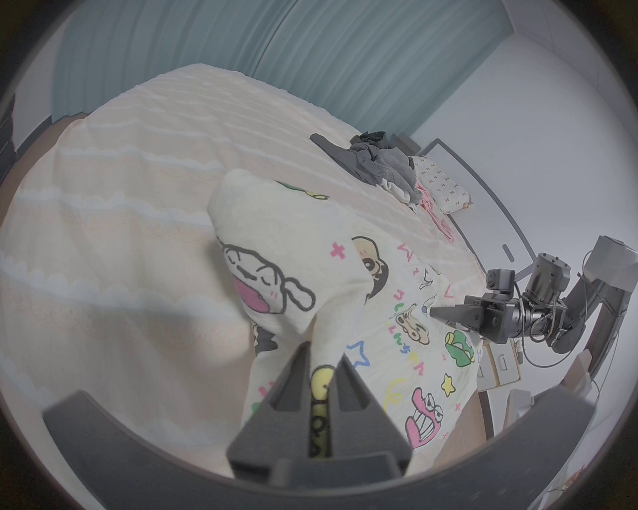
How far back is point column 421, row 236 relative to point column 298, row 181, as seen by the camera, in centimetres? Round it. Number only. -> 20
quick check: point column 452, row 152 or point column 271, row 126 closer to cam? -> point column 271, row 126
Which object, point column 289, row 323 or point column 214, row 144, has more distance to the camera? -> point column 214, row 144
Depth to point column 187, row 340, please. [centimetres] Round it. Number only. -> 8
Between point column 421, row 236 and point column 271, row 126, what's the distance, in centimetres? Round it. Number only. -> 47
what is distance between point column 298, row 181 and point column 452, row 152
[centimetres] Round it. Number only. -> 184
